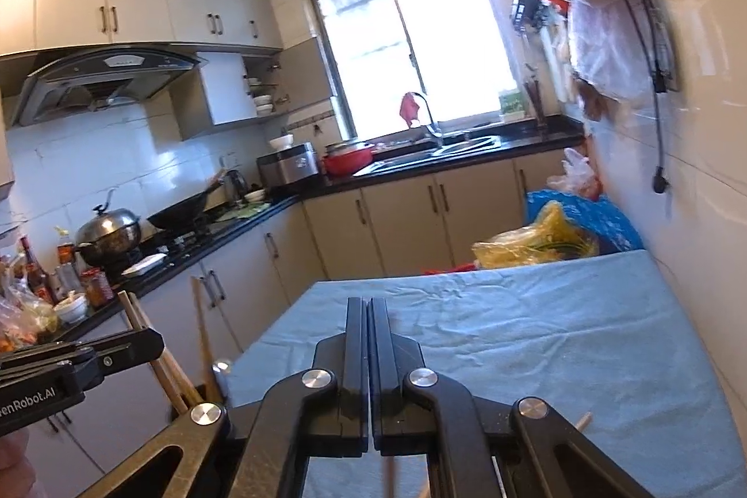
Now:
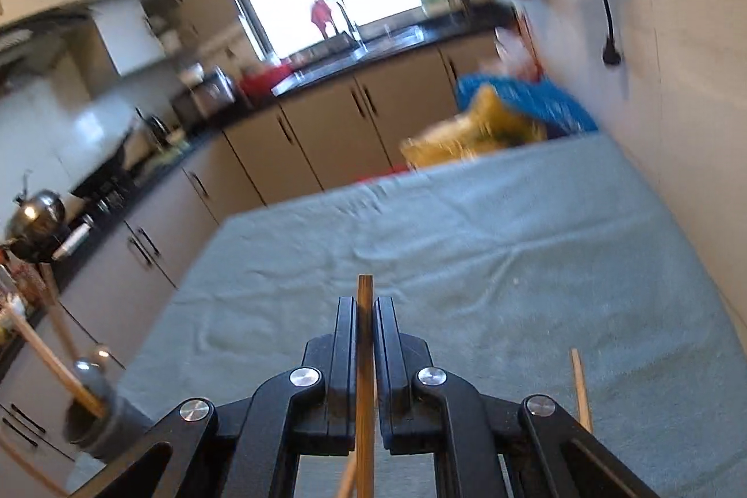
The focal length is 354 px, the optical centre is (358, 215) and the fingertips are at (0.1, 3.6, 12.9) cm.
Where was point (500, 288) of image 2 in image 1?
[552, 361]
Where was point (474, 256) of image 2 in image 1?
[534, 337]
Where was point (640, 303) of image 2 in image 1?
[653, 375]
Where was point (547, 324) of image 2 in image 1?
[584, 386]
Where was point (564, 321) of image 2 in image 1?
[597, 385]
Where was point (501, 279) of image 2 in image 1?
[553, 355]
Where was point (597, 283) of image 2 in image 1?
[623, 360]
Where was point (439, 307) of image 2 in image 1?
[505, 370]
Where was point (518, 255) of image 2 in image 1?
[567, 338]
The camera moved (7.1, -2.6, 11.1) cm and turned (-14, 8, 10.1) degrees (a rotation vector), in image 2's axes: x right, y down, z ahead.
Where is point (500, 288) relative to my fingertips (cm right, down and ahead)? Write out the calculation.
Same point in image 1: (552, 361)
Lens distortion: too large to triangulate
Depth ≈ 31.2 cm
Right of the camera ≈ 13.5 cm
Down from the camera ≈ 7.0 cm
From the fingertips = (right, down, depth) − fingertips = (13.5, 7.0, 31.2) − (0.1, 3.6, 12.9) = (13.4, 3.4, 18.3) cm
Between the fingers? no
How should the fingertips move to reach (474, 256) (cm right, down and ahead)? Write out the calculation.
Same point in image 1: (534, 337)
Lens distortion: too large to triangulate
Depth ≈ 36.0 cm
Right of the camera ≈ 12.3 cm
Down from the camera ≈ 4.3 cm
From the fingertips = (right, down, depth) − fingertips = (12.3, 4.3, 36.0) − (0.1, 3.6, 12.9) = (12.2, 0.7, 23.1) cm
Between the fingers? no
